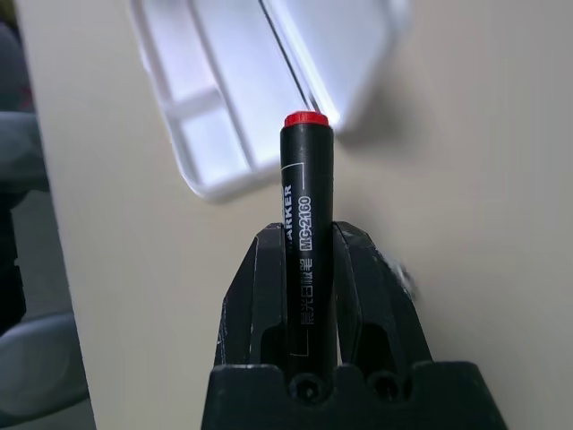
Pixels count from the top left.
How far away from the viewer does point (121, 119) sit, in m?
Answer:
Approximately 0.229 m.
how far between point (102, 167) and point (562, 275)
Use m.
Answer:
Approximately 0.267 m.
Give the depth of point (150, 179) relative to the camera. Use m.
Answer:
Around 0.216 m.
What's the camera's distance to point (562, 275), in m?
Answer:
I'd estimate 0.179 m.
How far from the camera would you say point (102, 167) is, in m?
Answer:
I'd estimate 0.221 m.
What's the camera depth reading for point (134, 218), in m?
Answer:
Approximately 0.210 m.
